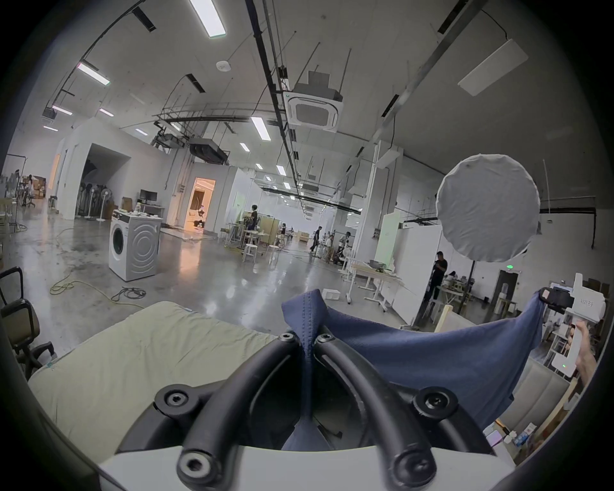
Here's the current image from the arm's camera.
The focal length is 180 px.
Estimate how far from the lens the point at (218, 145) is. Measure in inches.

223.1 in

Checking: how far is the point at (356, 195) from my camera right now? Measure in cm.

772.4 cm

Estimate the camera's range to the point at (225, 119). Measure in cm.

399.3 cm

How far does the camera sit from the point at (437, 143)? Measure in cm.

426.8 cm

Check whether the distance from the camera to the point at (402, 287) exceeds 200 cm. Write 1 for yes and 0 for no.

1

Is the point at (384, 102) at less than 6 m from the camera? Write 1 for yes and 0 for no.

1

